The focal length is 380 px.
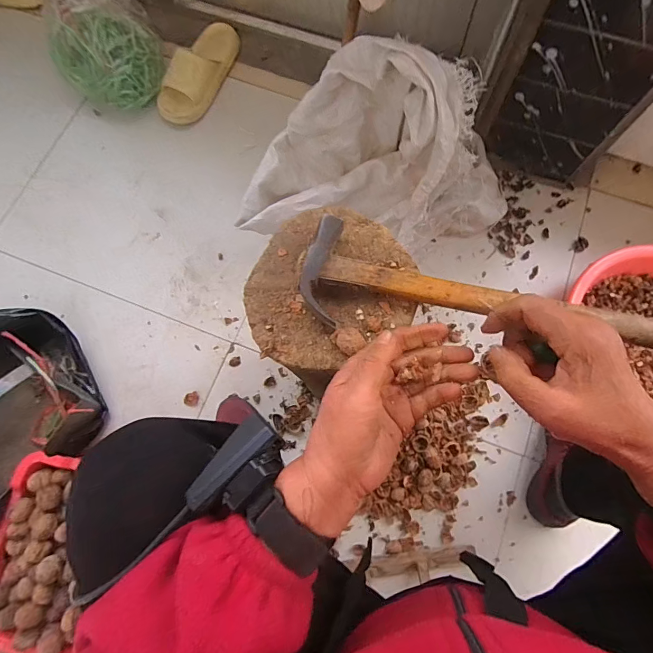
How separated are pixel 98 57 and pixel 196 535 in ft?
3.264

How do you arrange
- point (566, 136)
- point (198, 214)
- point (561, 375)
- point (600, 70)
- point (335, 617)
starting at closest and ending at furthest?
point (561, 375), point (335, 617), point (600, 70), point (566, 136), point (198, 214)

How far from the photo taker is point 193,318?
0.810 meters

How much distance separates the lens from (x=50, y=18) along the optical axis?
787 millimetres

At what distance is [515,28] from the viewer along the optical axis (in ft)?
1.912

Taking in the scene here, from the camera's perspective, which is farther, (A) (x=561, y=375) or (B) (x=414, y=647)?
(A) (x=561, y=375)

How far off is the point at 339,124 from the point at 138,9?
0.653 meters

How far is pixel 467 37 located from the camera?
2.417 ft

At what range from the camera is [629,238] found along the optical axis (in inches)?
30.48

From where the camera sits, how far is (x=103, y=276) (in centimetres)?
85.4

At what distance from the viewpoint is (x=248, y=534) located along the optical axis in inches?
9.91

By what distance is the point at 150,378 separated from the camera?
0.798 m

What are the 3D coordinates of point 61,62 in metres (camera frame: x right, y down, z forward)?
(-0.581, -0.585, 0.854)

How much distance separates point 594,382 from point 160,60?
43.04 inches

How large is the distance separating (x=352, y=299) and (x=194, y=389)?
0.542 meters

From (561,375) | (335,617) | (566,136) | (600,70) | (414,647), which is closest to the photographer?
(414,647)

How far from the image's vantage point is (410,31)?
2.625ft

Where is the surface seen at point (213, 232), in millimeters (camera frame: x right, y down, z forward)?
(-248, -211, 857)

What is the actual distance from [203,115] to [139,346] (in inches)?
21.89

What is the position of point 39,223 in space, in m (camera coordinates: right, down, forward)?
(-0.641, -0.234, 0.894)

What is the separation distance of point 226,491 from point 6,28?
1.393m

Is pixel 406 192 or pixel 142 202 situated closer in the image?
pixel 406 192

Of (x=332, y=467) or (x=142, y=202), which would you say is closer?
(x=332, y=467)
